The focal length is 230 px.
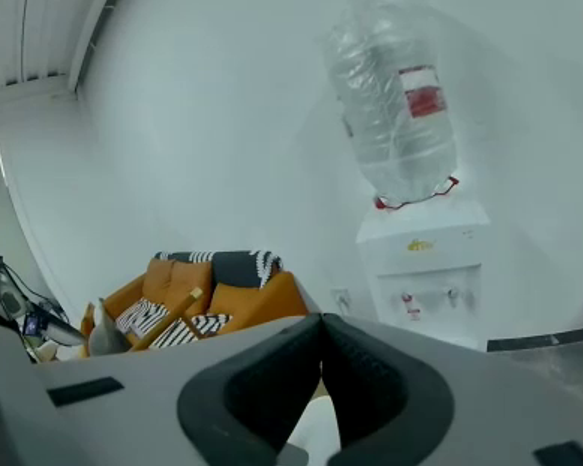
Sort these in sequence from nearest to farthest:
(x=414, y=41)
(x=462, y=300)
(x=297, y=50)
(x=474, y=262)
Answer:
(x=414, y=41) < (x=474, y=262) < (x=462, y=300) < (x=297, y=50)

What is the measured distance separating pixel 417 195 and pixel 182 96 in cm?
122.6

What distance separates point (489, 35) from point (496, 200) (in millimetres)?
477

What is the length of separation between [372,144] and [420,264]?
0.29 metres

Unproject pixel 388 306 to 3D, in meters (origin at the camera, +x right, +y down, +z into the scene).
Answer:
(0.261, 0.207, 0.577)

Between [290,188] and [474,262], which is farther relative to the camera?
[290,188]

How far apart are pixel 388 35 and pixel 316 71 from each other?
1.216ft

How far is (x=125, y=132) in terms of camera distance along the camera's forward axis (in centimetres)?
154.9

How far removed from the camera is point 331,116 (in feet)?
2.26

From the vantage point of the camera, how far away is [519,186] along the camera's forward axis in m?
0.46

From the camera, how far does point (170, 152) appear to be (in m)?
1.29

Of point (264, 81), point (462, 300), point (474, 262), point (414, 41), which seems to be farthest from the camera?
point (264, 81)

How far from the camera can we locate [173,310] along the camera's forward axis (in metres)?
0.61

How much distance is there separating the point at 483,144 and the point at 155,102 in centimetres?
167.2

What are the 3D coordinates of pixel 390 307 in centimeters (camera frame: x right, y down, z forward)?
(26.7, 21.2, 57.9)

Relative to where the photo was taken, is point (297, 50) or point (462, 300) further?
point (297, 50)

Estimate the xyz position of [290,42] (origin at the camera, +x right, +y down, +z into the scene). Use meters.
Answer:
(-0.023, -0.660, 0.633)

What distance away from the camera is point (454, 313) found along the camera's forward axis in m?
0.50

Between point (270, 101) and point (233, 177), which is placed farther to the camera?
point (233, 177)

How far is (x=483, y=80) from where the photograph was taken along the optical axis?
1.285 ft

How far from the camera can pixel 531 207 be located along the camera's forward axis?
1.506ft

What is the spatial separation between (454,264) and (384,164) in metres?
0.27

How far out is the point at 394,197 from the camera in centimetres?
50.3
